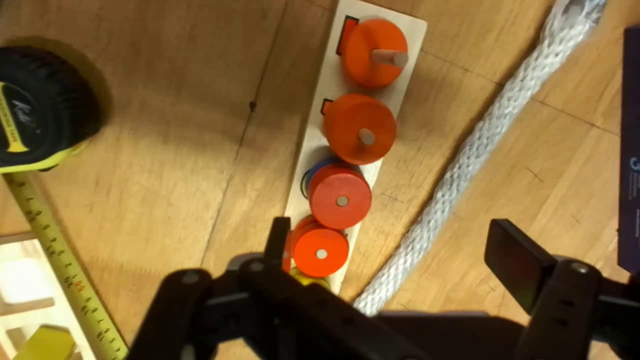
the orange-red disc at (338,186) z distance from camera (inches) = 8
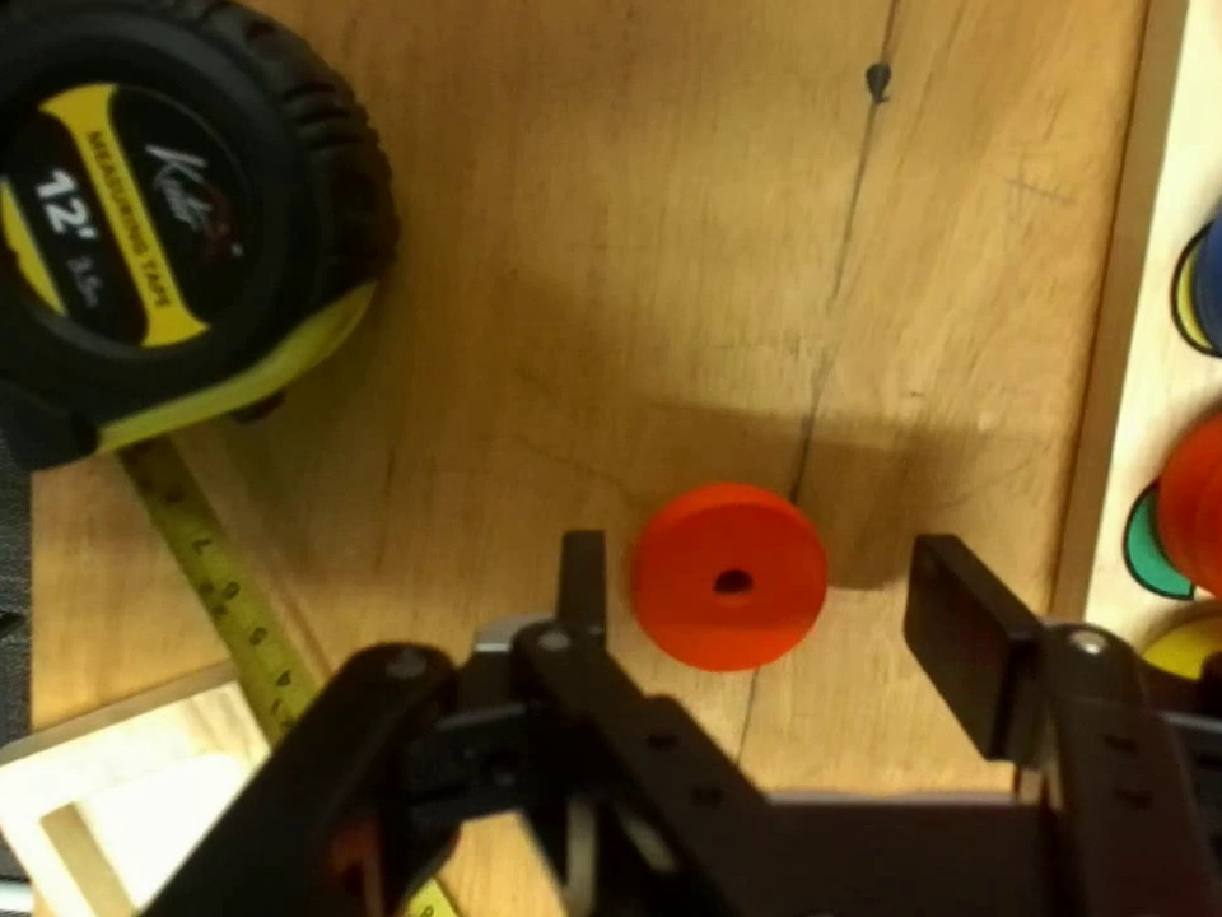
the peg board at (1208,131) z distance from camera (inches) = 6
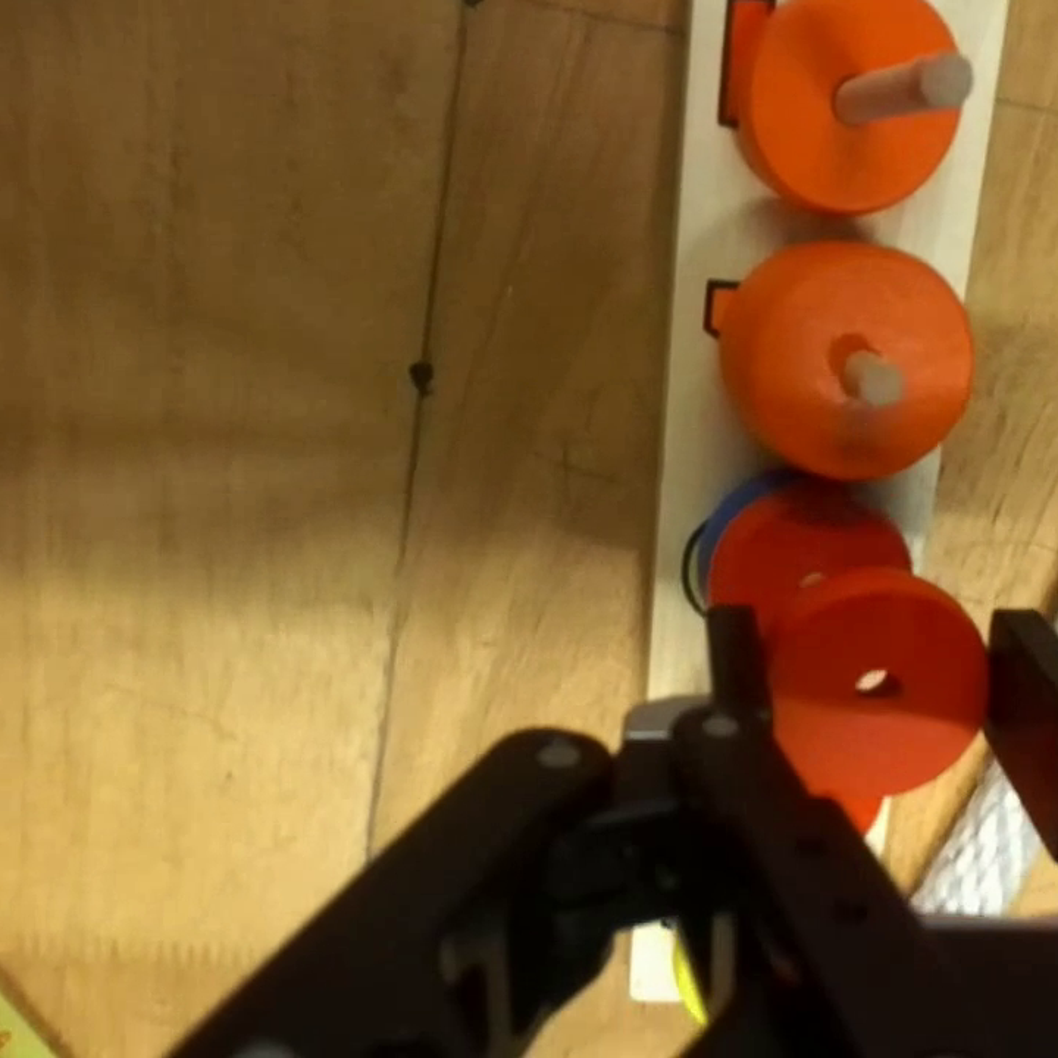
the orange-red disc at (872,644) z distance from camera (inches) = 6
